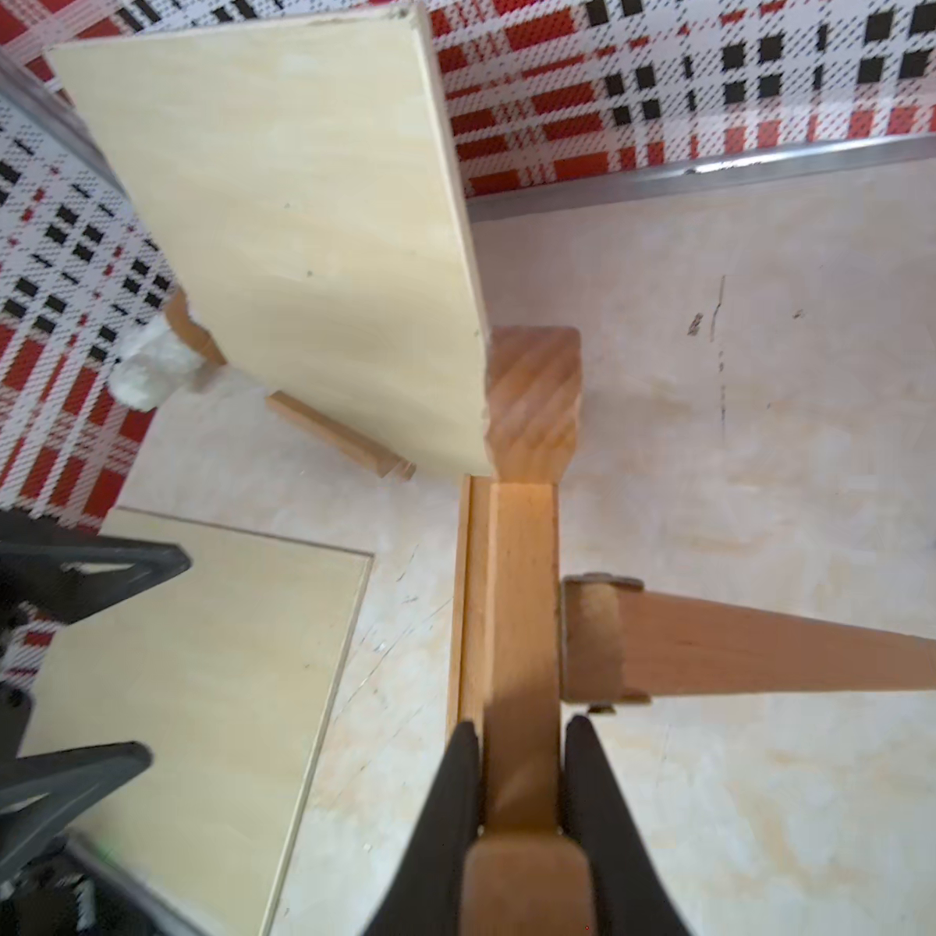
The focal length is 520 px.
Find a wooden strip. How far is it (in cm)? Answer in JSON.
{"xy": [363, 450], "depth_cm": 49.0}
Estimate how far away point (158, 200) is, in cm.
46.2
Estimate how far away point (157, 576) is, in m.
0.24
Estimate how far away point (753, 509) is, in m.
0.39
